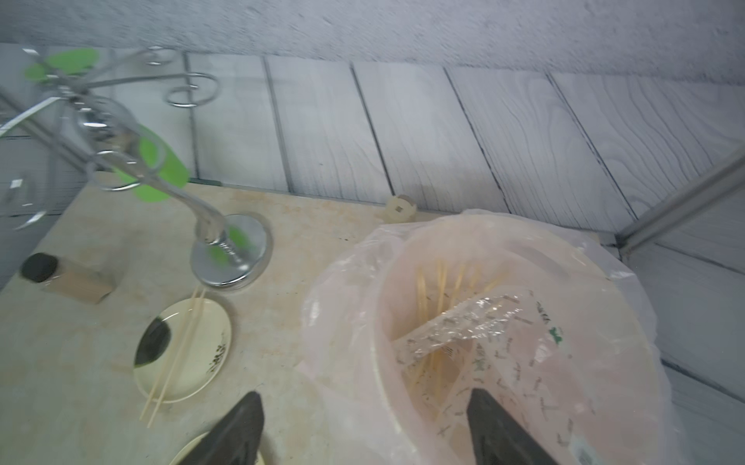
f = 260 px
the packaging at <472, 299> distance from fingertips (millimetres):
169
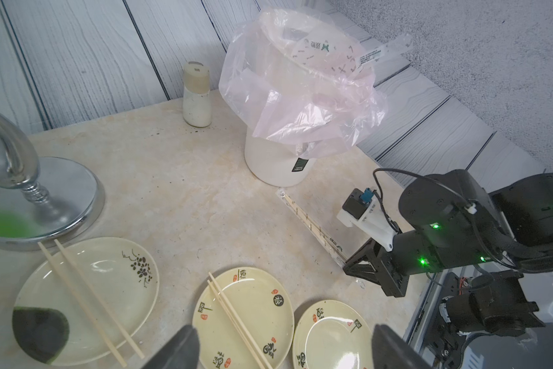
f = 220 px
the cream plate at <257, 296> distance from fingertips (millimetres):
277
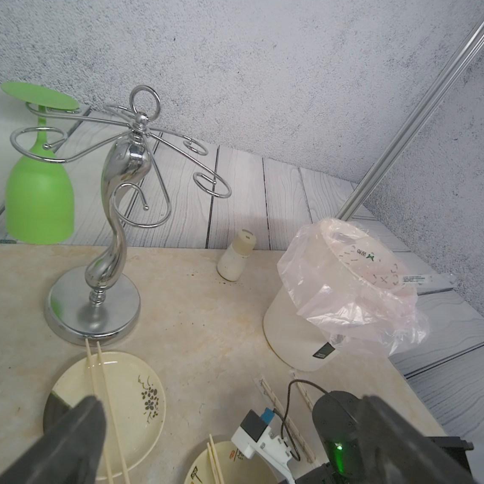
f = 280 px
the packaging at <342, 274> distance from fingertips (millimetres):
392
